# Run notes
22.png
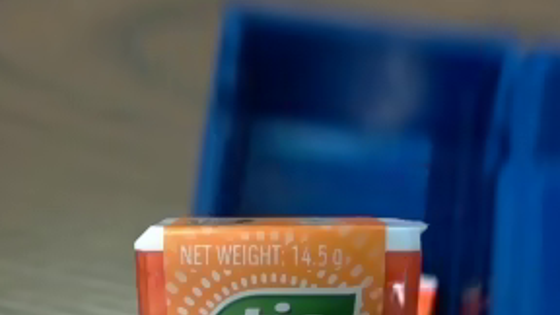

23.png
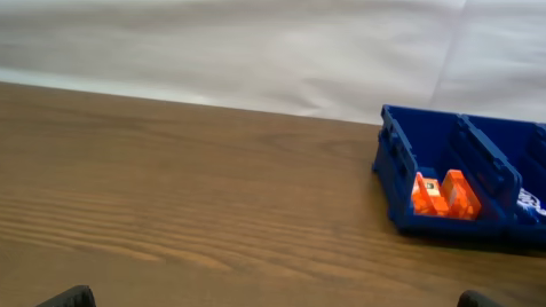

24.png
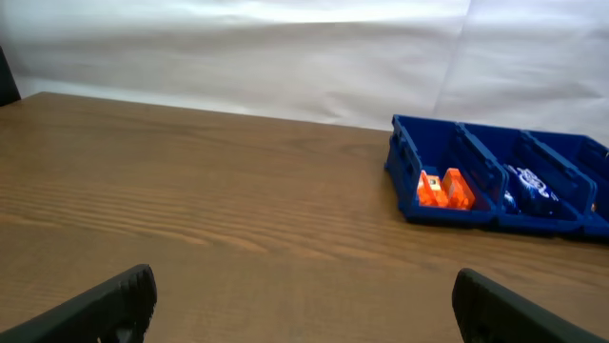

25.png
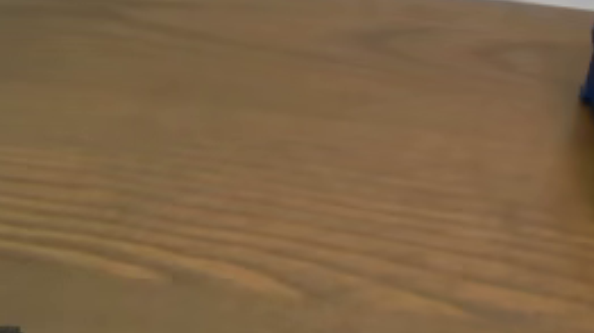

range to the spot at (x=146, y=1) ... 559 mm
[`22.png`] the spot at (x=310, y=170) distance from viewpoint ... 275 mm
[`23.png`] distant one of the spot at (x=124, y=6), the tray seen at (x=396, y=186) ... the spot at (x=124, y=6)
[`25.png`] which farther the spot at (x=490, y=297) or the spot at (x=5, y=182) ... the spot at (x=5, y=182)
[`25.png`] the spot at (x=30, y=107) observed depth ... 440 mm
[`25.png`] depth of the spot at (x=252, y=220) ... 366 mm
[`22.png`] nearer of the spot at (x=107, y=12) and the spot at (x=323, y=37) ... the spot at (x=323, y=37)
